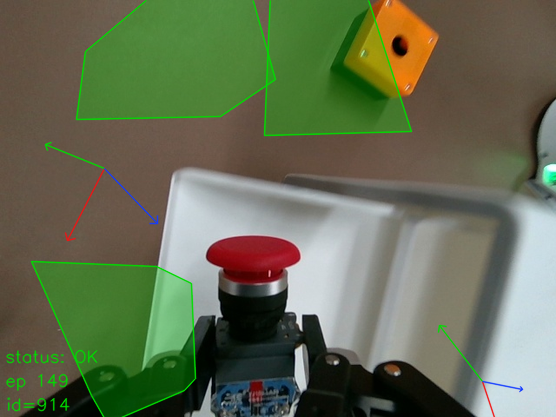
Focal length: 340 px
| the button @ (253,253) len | 3.7 centimeters |
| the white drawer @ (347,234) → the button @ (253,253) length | 13.9 centimeters |
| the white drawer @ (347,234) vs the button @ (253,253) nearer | the button |
